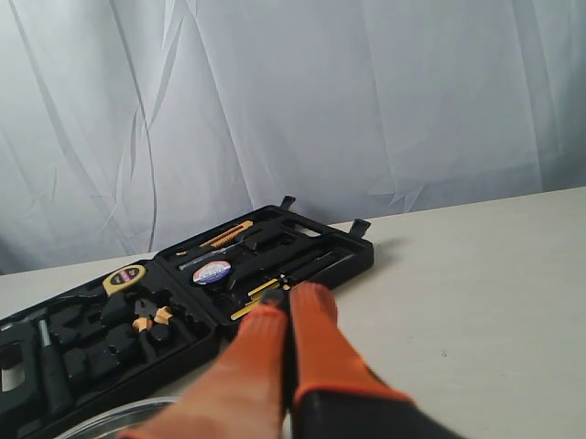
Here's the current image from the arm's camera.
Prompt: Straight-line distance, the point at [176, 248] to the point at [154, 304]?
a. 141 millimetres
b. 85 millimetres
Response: a

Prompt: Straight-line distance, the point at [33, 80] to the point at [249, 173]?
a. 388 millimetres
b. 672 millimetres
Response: a

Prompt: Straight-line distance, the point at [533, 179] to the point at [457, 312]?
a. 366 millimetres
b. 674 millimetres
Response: a

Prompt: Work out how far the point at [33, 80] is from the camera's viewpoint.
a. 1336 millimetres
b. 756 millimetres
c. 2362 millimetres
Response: b

